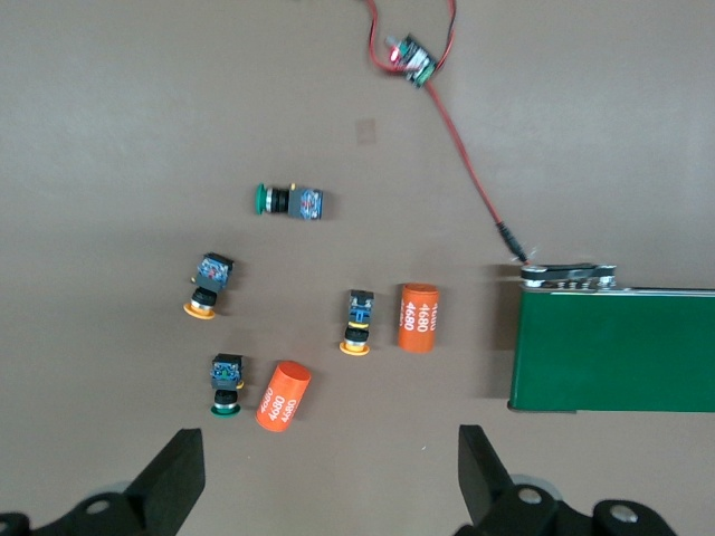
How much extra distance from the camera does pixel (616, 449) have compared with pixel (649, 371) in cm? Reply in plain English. Taking pixel (649, 371) as the reference, pixel (616, 449) is farther away by 10.6 centimetres.
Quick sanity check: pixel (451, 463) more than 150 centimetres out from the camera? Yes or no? no
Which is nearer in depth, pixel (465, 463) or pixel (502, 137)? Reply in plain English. In the comparison between pixel (465, 463) and pixel (502, 137), the closer to the camera is pixel (465, 463).
